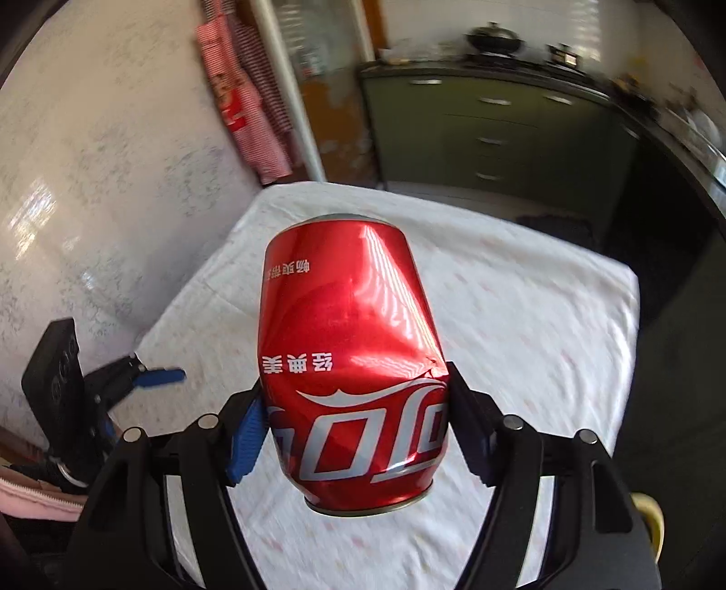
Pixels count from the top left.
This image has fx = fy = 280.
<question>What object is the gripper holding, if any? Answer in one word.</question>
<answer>Can</answer>
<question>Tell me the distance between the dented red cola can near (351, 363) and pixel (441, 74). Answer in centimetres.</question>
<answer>Approximately 139.6 cm</answer>
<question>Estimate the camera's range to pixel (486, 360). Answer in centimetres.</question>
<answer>Approximately 22.5 cm</answer>
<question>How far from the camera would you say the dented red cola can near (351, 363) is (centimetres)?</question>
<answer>Approximately 8.6 cm</answer>
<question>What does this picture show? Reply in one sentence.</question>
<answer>A black two-fingered gripper holds a red and white drink can above a table with a white cover, with green kitchen cabinets and a wok on the counter in the background.</answer>
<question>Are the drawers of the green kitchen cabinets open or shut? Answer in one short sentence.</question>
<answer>The drawers are shut.</answer>
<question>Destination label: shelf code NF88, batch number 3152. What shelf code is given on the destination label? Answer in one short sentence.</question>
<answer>The shelf code is NF88.</answer>
